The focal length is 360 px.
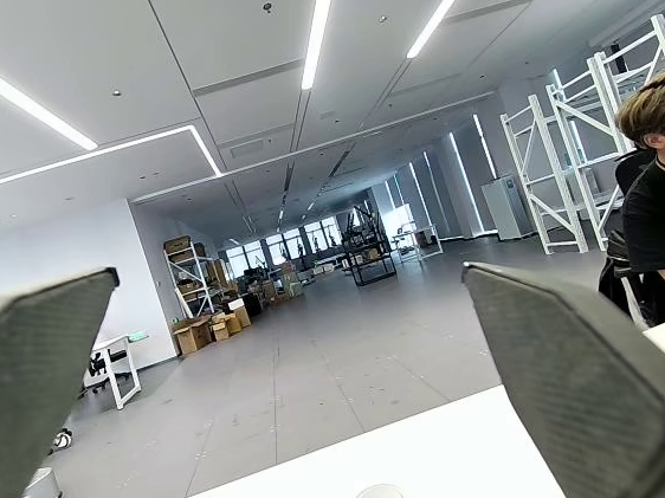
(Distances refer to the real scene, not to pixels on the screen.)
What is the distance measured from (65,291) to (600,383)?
0.317 feet

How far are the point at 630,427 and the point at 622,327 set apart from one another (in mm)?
15

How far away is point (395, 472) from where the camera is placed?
17.17 inches

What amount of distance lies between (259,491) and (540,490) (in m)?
0.339

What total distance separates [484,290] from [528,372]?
0.020 m

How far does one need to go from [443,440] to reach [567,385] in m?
0.494

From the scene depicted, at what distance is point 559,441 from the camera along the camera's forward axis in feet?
0.212

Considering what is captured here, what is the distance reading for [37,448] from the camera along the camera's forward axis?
0.198ft

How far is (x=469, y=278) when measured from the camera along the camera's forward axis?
0.302 feet

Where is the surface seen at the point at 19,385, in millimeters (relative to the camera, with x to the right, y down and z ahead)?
(-54, 23, 58)

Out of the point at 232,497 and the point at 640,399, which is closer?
the point at 640,399

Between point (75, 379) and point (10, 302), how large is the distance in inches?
0.92

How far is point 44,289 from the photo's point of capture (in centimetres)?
6.4

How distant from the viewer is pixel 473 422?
1.664 ft

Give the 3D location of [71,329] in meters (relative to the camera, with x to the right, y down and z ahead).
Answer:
(-0.054, 0.017, 0.071)

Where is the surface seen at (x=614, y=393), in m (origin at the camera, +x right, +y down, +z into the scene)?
(0.041, 0.021, 0.053)

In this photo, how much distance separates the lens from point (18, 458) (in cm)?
5.6

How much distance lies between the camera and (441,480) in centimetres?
40.2

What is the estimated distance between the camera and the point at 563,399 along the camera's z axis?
2.48 inches

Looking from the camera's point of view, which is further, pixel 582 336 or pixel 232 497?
pixel 232 497
